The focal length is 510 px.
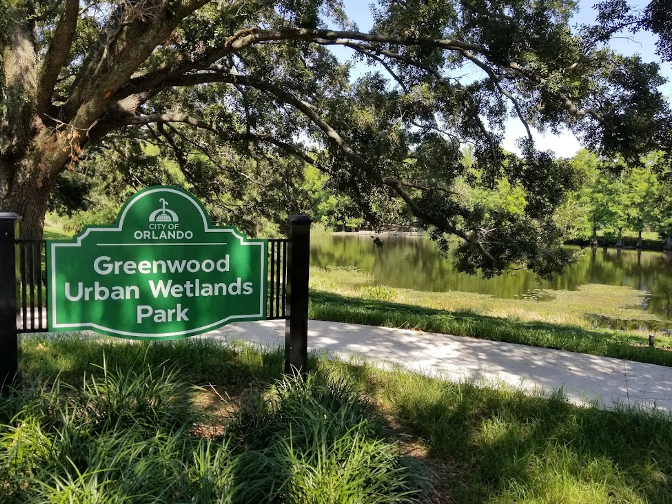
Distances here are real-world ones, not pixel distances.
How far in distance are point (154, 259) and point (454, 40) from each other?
662 cm

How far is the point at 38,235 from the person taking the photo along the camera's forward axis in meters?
8.54

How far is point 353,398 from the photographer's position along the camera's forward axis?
128 inches

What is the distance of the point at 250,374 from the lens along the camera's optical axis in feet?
14.2

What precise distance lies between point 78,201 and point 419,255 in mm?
25167

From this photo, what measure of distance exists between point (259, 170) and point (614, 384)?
37.0ft

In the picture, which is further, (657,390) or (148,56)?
(148,56)

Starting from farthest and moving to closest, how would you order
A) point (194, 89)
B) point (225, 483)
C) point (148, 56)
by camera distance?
1. point (194, 89)
2. point (148, 56)
3. point (225, 483)

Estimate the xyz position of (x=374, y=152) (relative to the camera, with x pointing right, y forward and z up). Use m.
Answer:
(0.69, 8.96, 1.76)

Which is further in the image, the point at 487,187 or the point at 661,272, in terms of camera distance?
the point at 661,272

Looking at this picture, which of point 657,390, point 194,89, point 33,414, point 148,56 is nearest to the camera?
point 33,414

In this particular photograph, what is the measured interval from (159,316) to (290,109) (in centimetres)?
862

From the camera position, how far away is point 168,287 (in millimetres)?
3459

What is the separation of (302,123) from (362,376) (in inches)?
310

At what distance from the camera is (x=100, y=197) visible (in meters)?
23.1

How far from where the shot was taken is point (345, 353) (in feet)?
18.1

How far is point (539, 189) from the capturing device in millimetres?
9149

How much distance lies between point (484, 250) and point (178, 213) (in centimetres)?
668

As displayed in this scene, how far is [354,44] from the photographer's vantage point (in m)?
8.51

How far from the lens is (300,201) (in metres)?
14.1

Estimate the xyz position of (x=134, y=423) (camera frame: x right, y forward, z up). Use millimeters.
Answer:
(-1126, 2834, -957)

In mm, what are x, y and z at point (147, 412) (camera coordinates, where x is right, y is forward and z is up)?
(-1097, 2955, -931)

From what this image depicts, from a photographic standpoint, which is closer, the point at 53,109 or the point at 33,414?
the point at 33,414
